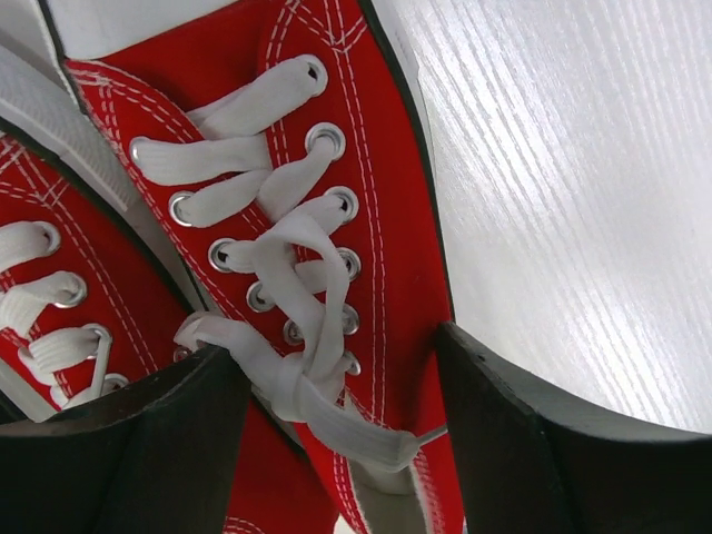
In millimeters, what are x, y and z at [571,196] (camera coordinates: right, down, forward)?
(78, -27, 158)

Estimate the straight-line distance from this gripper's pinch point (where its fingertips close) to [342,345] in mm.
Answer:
34

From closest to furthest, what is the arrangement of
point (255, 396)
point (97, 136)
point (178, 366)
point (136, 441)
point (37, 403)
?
point (136, 441), point (178, 366), point (97, 136), point (255, 396), point (37, 403)

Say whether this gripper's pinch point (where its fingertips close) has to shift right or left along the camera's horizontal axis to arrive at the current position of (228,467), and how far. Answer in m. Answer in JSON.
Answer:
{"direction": "left", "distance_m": 0.030}

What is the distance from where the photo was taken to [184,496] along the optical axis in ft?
0.278

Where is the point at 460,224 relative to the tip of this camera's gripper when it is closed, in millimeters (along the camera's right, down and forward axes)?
(43, -38, 15)

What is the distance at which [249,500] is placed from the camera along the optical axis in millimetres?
142

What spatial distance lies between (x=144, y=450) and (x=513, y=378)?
7.2 centimetres

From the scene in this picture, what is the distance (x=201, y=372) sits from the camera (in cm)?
9.6

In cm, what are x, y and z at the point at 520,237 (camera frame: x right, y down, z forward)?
(6.3, -1.3, 16.6)

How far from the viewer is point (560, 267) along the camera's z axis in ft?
0.561

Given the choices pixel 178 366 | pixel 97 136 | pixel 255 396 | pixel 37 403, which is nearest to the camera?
pixel 178 366

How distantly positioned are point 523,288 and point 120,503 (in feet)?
0.507

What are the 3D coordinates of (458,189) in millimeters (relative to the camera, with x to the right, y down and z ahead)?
(37, -29, 158)

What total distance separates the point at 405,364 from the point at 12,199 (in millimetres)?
115

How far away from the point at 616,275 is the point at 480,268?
0.055 meters

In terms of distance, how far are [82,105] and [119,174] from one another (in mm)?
26

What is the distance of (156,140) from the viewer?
0.104 metres

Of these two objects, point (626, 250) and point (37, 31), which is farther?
point (626, 250)

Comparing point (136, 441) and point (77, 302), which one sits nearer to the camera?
point (136, 441)

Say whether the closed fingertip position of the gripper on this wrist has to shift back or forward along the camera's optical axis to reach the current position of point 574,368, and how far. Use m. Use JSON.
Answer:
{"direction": "forward", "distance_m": 0.044}

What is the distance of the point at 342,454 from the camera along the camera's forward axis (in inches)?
4.49

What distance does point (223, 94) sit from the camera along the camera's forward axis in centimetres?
10.3

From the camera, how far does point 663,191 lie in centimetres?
15.7

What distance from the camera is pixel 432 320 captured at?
0.127 m

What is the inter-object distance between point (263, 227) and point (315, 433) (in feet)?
0.180

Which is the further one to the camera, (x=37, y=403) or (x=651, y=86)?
(x=37, y=403)
